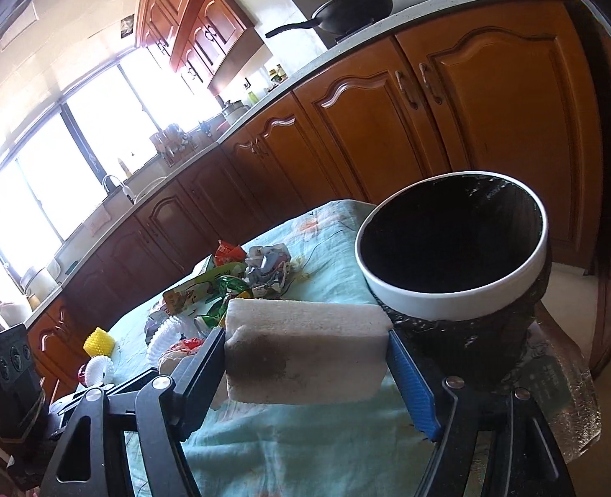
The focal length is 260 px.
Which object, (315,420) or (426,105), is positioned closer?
(315,420)

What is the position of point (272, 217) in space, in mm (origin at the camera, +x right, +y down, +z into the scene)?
(-227, -210, 1755)

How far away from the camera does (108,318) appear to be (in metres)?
1.234

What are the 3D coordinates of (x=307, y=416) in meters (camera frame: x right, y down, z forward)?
(0.002, 0.119, 0.156)

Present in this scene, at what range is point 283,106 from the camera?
0.893 m

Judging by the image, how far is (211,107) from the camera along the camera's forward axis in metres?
1.930

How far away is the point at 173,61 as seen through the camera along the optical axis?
146.5cm

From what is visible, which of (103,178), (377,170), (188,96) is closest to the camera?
(377,170)

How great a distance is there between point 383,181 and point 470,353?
75.2cm

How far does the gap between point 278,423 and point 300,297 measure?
0.149 metres

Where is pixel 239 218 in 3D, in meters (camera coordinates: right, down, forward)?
(-0.433, -0.200, 1.656)

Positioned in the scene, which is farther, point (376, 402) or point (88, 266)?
point (88, 266)

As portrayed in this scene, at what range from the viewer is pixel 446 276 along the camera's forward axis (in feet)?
1.048

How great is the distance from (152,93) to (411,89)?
7.253 feet

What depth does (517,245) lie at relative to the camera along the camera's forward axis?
0.228 m

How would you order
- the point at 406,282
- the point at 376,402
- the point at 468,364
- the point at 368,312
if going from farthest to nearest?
the point at 406,282
the point at 468,364
the point at 376,402
the point at 368,312

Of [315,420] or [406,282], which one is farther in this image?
[406,282]

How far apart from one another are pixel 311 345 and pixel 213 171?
1.630 m

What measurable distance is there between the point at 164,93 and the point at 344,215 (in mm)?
2293

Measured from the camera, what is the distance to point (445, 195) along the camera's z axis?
0.289m

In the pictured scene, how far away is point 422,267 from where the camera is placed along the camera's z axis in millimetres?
313

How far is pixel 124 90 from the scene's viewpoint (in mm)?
1539

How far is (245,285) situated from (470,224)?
30.2cm
